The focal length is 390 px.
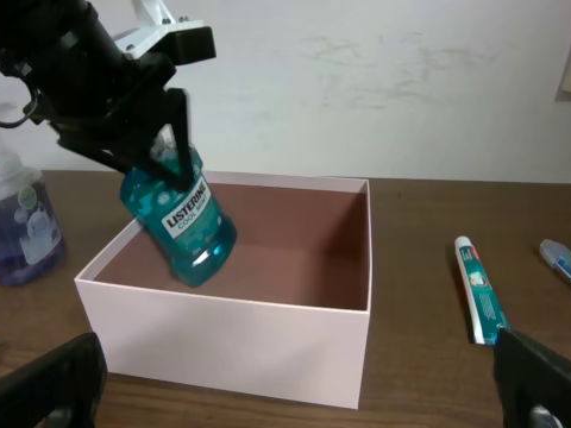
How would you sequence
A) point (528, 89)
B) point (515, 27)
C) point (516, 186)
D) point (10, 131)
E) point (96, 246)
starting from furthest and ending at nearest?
point (10, 131) → point (516, 186) → point (528, 89) → point (515, 27) → point (96, 246)

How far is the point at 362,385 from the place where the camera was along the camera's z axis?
0.28m

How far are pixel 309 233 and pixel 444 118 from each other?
302mm

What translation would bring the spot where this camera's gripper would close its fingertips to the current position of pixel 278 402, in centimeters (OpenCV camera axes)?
(-0.5, 10.0, 17.9)

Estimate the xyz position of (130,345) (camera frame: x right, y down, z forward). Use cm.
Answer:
(-11.1, 9.4, 27.7)

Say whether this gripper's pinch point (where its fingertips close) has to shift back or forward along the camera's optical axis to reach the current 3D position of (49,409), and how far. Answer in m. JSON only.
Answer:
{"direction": "back", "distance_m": 0.019}

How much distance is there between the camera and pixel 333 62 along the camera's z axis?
1.784 feet

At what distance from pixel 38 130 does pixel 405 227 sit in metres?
0.61

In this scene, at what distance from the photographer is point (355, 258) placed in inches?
16.55

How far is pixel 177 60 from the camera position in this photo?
289 mm

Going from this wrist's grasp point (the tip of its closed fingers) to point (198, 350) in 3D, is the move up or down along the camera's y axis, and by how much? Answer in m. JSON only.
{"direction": "down", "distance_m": 0.058}

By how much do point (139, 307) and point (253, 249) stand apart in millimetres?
202

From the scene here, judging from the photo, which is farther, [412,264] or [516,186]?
[516,186]

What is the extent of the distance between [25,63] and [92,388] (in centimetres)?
20.5

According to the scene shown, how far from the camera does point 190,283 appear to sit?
372mm

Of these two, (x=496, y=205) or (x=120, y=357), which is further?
(x=496, y=205)

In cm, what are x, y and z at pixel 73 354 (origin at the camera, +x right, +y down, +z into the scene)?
(-4.6, 3.0, 8.3)

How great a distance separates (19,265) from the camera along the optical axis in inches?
15.33

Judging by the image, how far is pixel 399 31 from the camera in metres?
0.52

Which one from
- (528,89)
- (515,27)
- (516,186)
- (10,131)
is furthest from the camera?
(10,131)

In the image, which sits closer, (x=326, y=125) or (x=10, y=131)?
(x=326, y=125)

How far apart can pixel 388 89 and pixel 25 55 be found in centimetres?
46.0

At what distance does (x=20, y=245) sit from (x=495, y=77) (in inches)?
24.29

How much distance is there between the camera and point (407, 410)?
26.7 centimetres

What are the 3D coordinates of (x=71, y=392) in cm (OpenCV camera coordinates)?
(-4.6, 3.8, 8.3)

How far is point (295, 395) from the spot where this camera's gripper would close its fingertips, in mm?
194

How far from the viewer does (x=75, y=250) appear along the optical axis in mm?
450
